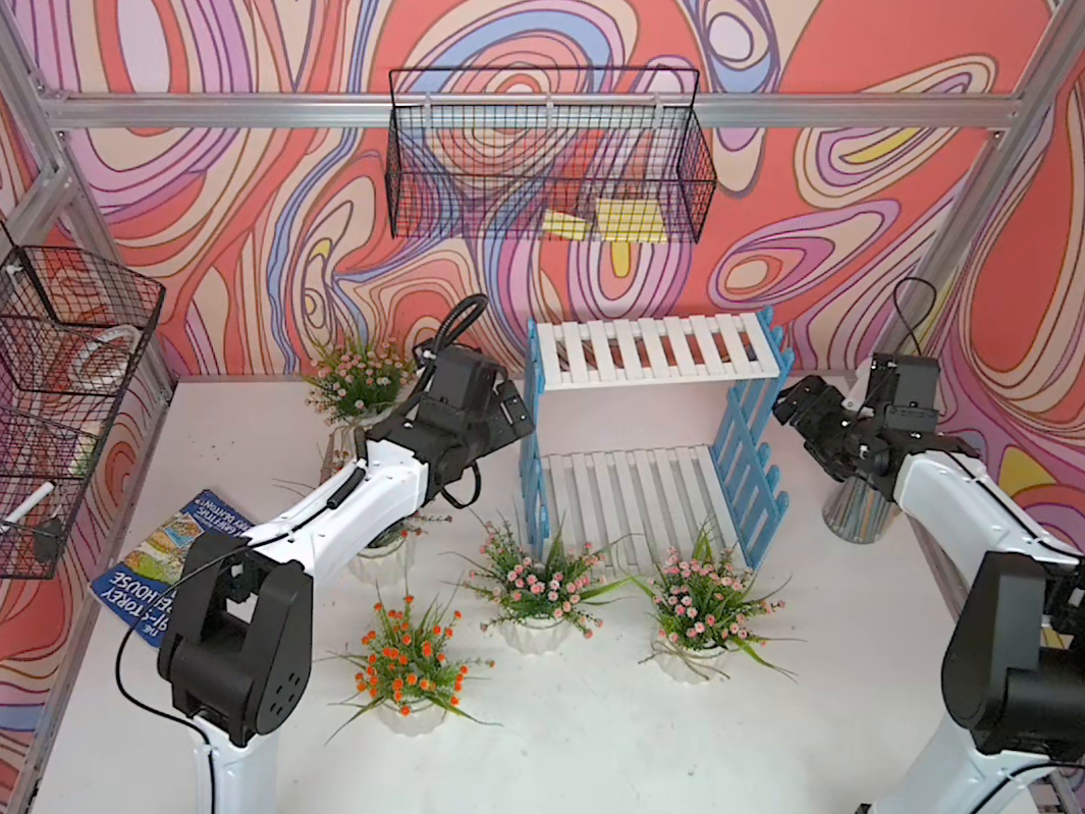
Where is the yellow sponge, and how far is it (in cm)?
(614, 225), 85.0 cm
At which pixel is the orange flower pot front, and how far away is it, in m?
(401, 675), 0.752 m
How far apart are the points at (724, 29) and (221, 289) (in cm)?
77.1
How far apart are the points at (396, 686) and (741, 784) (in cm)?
41.0
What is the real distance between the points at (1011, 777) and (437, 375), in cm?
55.9
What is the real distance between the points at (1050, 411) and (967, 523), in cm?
44.3
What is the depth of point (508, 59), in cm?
89.9
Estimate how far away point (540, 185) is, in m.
1.026
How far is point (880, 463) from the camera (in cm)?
70.6
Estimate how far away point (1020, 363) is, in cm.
93.4
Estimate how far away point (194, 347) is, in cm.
121.3
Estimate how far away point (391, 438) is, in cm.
67.4
